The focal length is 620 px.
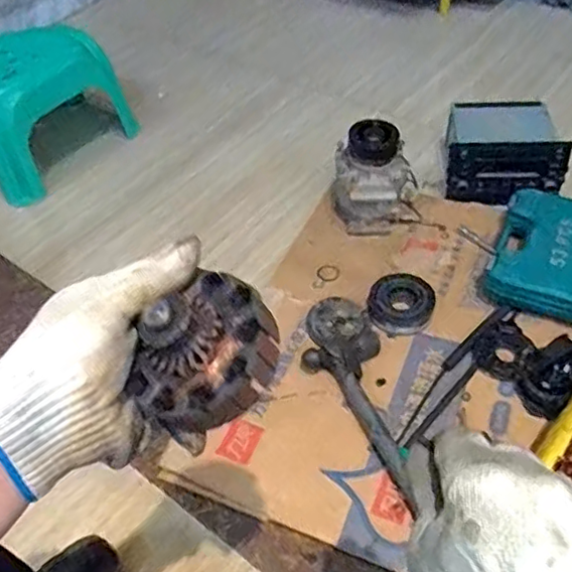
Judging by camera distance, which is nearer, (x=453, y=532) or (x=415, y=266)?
(x=453, y=532)

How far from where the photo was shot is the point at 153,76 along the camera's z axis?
1.765m

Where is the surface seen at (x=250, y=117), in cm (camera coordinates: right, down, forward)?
(-9.1, -42.8, 157.9)

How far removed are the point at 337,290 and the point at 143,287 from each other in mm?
797

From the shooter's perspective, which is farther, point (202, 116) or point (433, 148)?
point (202, 116)

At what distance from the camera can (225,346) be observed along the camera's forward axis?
0.298 metres

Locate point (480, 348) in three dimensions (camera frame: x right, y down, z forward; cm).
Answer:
(30.1, 9.7, 96.5)

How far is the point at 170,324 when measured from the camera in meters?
0.285

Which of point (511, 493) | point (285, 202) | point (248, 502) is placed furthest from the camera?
point (285, 202)

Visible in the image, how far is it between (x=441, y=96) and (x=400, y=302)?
29.00 inches

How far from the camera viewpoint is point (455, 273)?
43.13 inches

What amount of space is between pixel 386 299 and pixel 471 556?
2.566ft

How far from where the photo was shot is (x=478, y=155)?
3.895 feet

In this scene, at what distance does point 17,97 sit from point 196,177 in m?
0.408

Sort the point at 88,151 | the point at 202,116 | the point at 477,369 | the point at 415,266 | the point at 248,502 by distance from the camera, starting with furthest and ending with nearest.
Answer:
the point at 202,116, the point at 88,151, the point at 415,266, the point at 477,369, the point at 248,502

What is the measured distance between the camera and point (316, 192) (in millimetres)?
1298

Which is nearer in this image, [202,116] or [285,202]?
[285,202]

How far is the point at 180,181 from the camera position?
1.368m

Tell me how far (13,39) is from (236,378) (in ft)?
4.207

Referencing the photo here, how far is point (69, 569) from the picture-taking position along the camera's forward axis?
719mm

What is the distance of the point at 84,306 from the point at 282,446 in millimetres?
633

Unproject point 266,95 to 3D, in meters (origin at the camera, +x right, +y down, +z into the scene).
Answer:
(-0.052, -0.508, 1.657)

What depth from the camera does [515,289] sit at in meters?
0.995
